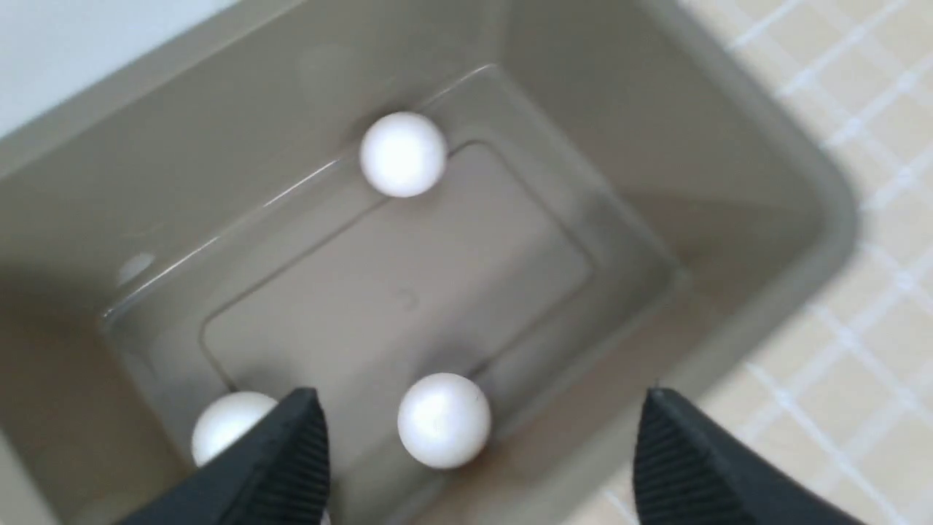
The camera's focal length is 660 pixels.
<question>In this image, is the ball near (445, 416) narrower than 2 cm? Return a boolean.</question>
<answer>false</answer>
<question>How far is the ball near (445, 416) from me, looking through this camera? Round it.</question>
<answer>around 28 cm</answer>
